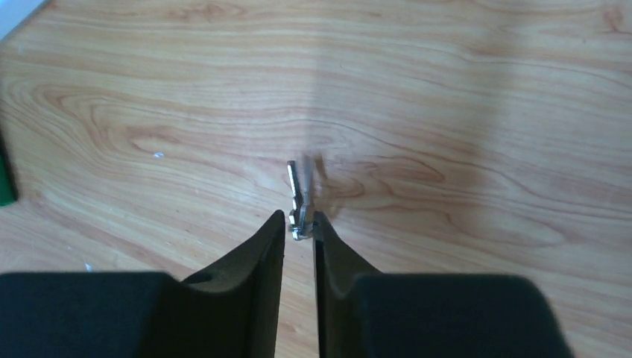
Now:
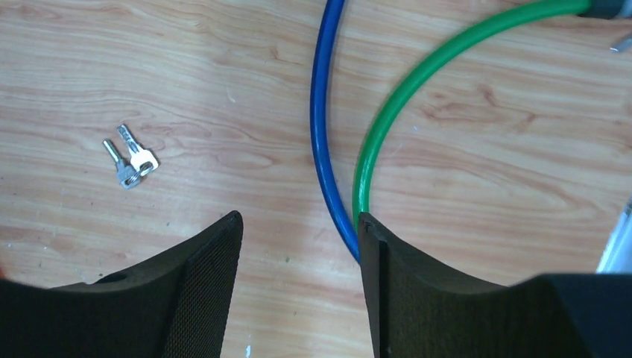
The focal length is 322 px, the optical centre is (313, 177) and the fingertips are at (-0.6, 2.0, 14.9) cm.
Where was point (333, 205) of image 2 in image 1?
out of view
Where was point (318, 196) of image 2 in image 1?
out of view
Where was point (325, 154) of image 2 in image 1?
out of view
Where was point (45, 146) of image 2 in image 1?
[217, 179]
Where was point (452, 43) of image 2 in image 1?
out of view
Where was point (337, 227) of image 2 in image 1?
out of view
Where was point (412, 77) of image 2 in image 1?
out of view
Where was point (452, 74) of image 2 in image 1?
out of view
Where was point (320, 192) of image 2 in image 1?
out of view
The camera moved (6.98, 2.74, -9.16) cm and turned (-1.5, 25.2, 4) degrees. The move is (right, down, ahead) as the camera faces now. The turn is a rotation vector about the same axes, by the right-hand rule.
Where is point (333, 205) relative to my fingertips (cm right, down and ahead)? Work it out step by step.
Same point in image 1: out of view, so can't triangulate
Depth by eye ≈ 24.5 cm
Right of the camera = (x − centre x) × depth / focal length = (333 − 313) × 24.5 / 322 = 1.5 cm
Down from the camera = (y − centre y) × depth / focal length = (205 − 177) × 24.5 / 322 = 2.1 cm
From the fingertips = (right, down, depth) − fingertips = (1.5, 2.1, 24.5) − (-0.6, 2.0, 14.9) = (2.1, 0.1, 9.6) cm
Would the fingertips close on that exact spot? no
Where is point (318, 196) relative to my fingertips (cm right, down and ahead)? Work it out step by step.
Same point in image 1: out of view, so can't triangulate
Depth by eye ≈ 25.8 cm
Right of the camera = (x − centre x) × depth / focal length = (318 − 313) × 25.8 / 322 = 0.4 cm
Down from the camera = (y − centre y) × depth / focal length = (196 − 177) × 25.8 / 322 = 1.5 cm
From the fingertips = (right, down, depth) − fingertips = (0.4, 1.5, 25.8) − (-0.6, 2.0, 14.9) = (1.0, -0.5, 10.9) cm
Would the fingertips close on that exact spot? no
